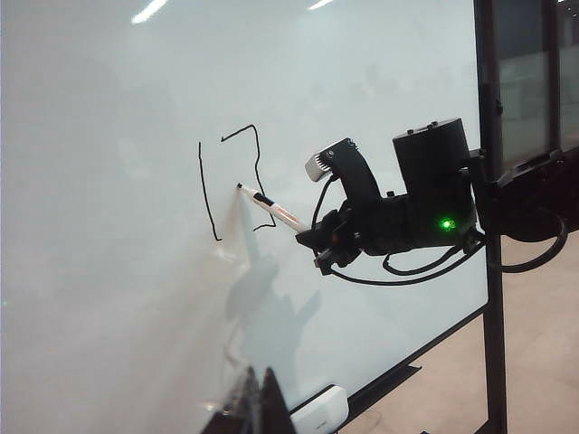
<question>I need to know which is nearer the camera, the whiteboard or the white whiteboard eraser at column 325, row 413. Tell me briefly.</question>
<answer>That's the whiteboard.</answer>
